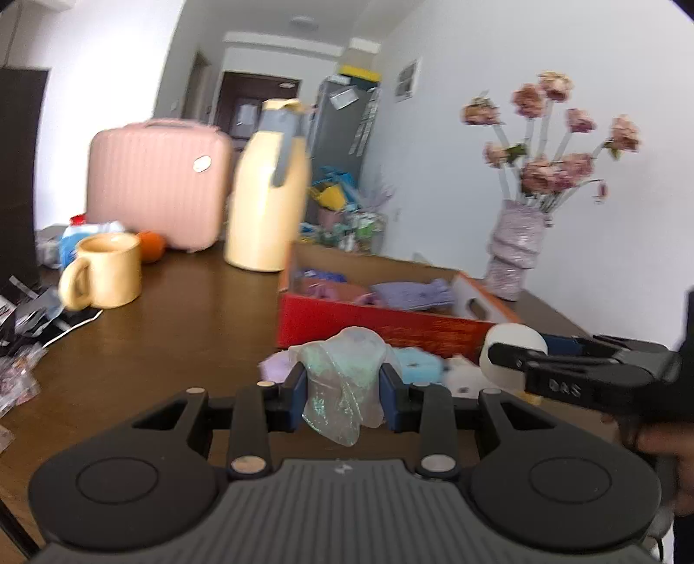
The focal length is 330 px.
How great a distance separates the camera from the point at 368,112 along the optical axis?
2849 mm

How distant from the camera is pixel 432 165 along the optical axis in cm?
166.9

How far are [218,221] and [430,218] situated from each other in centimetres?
130.1

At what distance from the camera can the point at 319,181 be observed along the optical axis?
295.7 centimetres

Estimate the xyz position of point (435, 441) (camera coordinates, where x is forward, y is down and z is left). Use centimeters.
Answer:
(6.7, 3.5, -2.1)

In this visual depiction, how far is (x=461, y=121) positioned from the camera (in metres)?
1.388

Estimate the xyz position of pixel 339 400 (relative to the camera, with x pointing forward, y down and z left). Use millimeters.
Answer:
(136, 48, 2)

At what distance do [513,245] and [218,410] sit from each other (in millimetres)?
771

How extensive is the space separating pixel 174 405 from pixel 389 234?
2.182 m

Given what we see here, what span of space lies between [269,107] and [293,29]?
4.015 meters

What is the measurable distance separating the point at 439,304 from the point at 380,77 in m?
3.128

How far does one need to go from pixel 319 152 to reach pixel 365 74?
0.997 m

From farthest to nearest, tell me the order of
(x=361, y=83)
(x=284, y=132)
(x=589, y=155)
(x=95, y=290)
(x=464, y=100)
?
(x=361, y=83), (x=464, y=100), (x=589, y=155), (x=284, y=132), (x=95, y=290)

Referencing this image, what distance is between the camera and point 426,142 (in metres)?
1.768

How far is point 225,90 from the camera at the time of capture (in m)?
3.873

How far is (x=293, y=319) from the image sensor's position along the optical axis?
35.1 centimetres

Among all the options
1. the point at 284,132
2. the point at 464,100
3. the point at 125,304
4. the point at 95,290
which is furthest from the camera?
the point at 464,100

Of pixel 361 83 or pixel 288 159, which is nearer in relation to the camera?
pixel 288 159

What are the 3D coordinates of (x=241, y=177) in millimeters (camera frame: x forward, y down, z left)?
(529, -198, 183)

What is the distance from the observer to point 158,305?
39.1 cm

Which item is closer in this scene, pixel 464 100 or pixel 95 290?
pixel 95 290

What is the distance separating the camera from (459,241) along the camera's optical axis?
1.368 m

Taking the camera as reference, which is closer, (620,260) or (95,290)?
(95,290)
